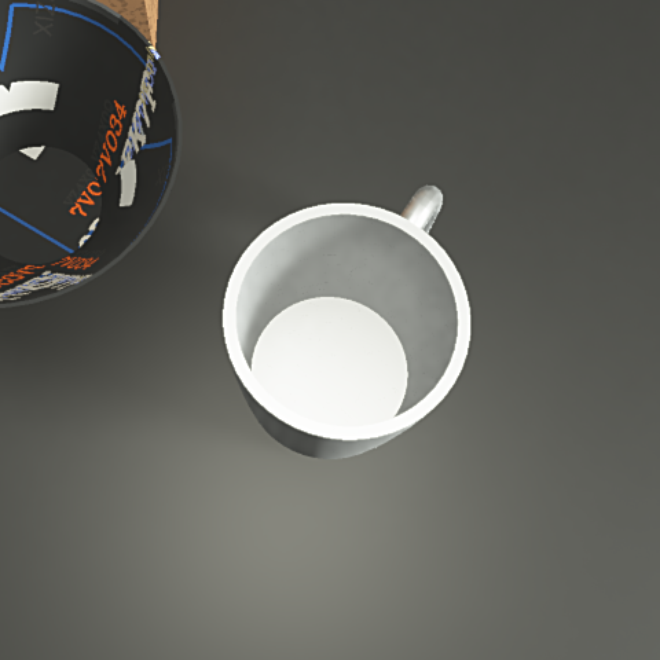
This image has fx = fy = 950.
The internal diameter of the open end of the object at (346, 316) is 7.4 cm.
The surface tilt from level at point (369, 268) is 85 deg.
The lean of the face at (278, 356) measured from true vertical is 90 deg.
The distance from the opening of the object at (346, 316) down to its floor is 7.5 cm.
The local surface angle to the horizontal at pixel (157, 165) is 60 deg.
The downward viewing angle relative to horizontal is 73 deg.
